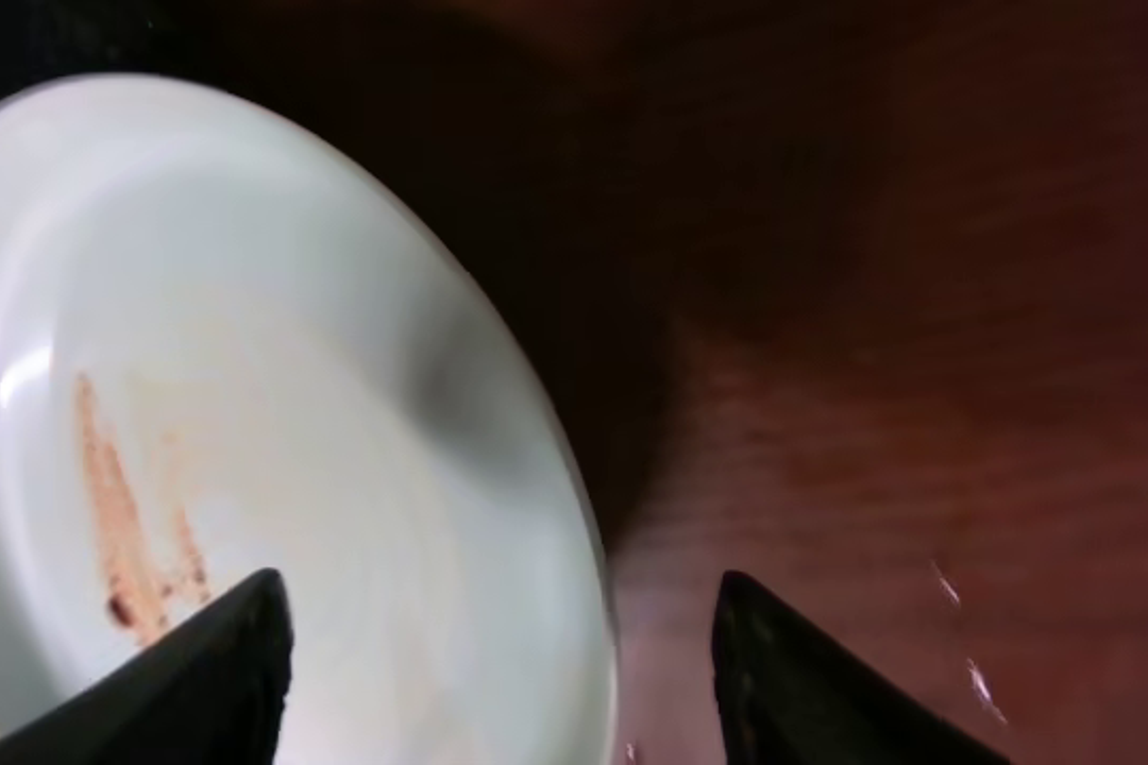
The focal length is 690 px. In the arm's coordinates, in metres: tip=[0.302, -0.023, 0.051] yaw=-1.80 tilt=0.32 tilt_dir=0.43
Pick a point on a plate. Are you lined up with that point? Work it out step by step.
Plate: pixel (247, 383)
Spot straight below the gripper: (534, 525)
Offset right in the picture ≈ -0.065 m
Offset up in the picture ≈ 0.023 m
Picture right, in the arm's axes = (cos(yaw), sin(yaw)) = (cos(-1.80), sin(-1.80)) = (-0.227, -0.974)
Picture up, in the arm's axes = (-sin(yaw), cos(yaw)) = (0.974, -0.227)
Move = offset right × picture right + offset up × picture up = -0.065 × (-0.227, -0.974) + 0.023 × (0.974, -0.227) = (0.037, 0.058) m
New position = tip + move = (0.302, -0.023) + (0.037, 0.058) = (0.339, 0.035) m
Distance to move = √(0.037² + 0.058²) = 0.069 m
Lined up (within 0.02 m)? 0.069 ≥ 0.02, so no
